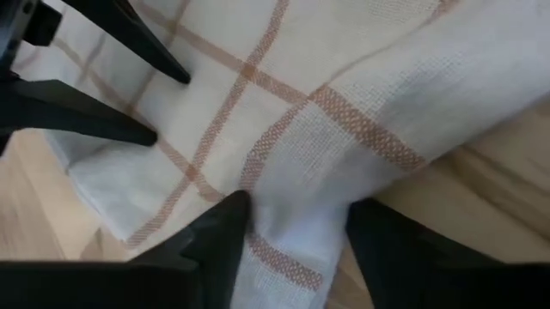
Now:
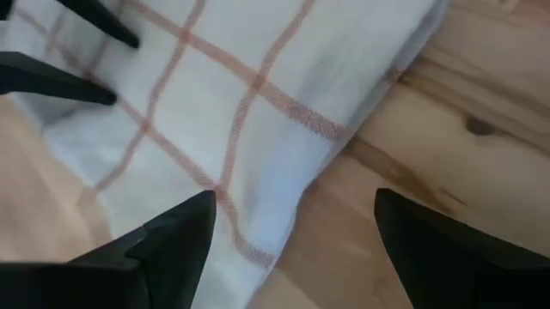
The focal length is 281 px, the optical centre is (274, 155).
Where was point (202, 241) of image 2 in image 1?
on the gripper
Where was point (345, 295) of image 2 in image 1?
out of view
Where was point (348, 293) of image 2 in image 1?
out of view
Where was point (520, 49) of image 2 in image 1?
out of view
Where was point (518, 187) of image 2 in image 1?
out of view
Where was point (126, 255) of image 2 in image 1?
on the gripper
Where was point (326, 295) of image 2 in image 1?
out of view
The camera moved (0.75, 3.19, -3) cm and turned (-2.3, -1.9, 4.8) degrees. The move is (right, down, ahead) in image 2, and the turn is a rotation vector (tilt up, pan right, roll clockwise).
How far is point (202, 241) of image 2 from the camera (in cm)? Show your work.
Same point in image 1: it moves with the camera, so can't triangulate
Depth ≈ 8.6 cm
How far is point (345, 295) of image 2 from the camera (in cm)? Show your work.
Same point in image 1: out of view, so can't triangulate
Depth ≈ 11.0 cm
